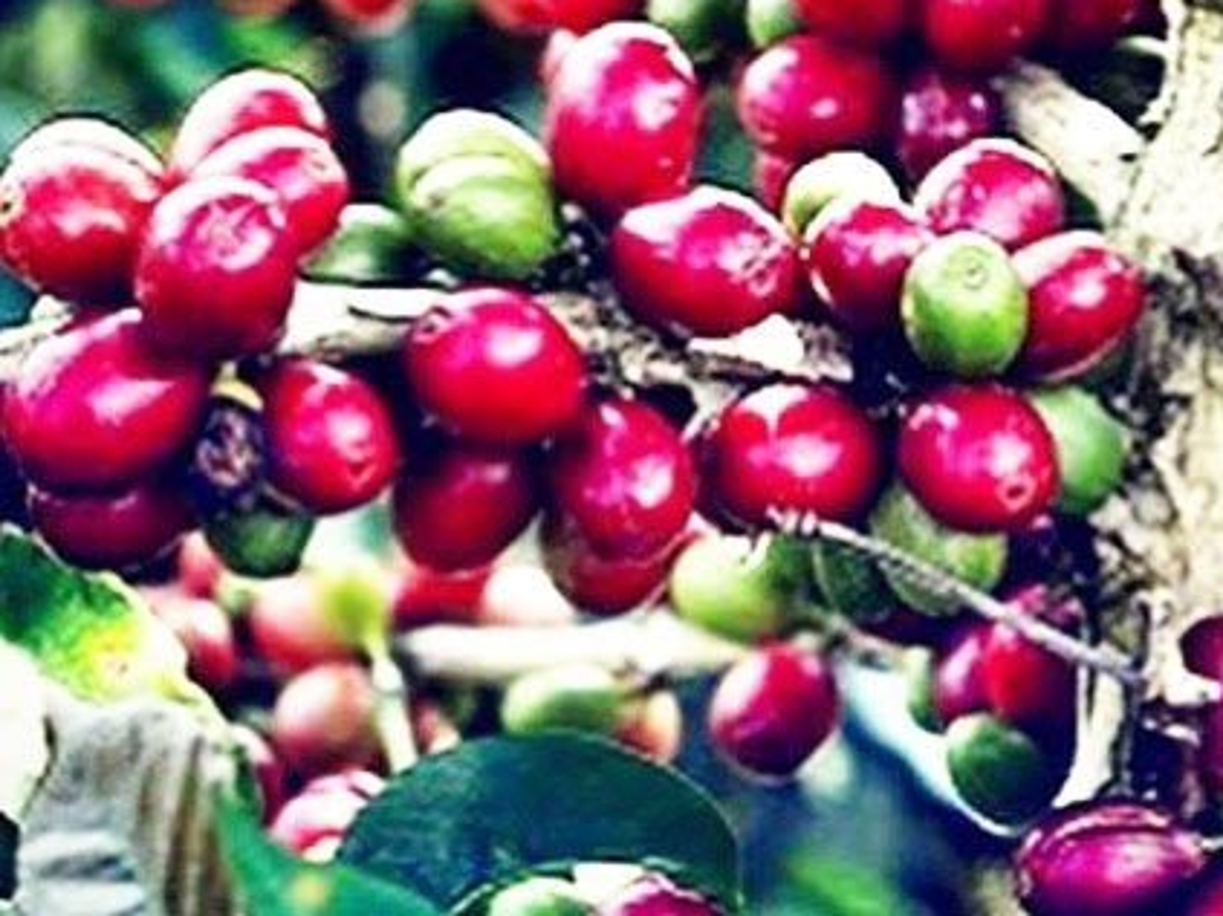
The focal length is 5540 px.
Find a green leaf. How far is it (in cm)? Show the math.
Location: (539, 819)
Endpoints: (357, 819), (724, 819)
Apparent size = 724 - 357 = 367 px
Physical size ≈ 2.7 cm
Depth = focal length × physical size / apparent size = 5540 × 2.7 / 367 = 40.8 cm
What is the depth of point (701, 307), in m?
0.418
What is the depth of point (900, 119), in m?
0.465
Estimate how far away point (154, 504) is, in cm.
41.4
